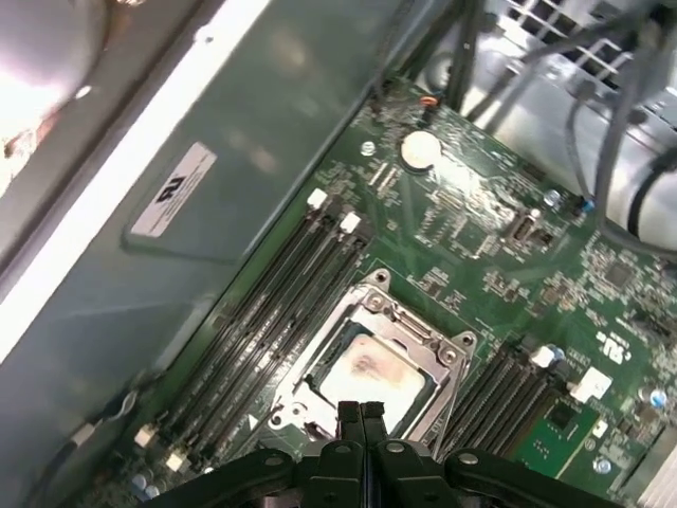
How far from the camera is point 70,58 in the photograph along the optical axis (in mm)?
234

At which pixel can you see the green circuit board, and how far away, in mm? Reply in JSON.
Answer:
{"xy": [476, 266], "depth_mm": 221}

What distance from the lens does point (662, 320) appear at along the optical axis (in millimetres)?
216

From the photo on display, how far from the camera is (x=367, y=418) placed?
5.68 inches

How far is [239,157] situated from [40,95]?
174mm

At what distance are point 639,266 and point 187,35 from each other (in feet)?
0.78

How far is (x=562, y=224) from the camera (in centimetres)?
22.1

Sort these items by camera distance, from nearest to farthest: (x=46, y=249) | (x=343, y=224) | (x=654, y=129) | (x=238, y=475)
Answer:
1. (x=46, y=249)
2. (x=238, y=475)
3. (x=343, y=224)
4. (x=654, y=129)

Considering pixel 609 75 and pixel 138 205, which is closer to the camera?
pixel 138 205

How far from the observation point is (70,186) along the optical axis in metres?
0.08

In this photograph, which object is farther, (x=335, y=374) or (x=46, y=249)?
(x=335, y=374)

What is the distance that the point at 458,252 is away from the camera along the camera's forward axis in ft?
0.73

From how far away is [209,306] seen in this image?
0.22m

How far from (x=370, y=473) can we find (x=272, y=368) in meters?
0.12

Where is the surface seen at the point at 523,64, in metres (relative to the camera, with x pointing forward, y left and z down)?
(0.236, -0.106, -0.111)

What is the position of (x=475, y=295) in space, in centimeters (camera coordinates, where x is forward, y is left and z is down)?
(22.1, -7.3, 1.9)

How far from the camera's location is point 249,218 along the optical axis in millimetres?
191

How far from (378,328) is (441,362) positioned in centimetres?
3.7
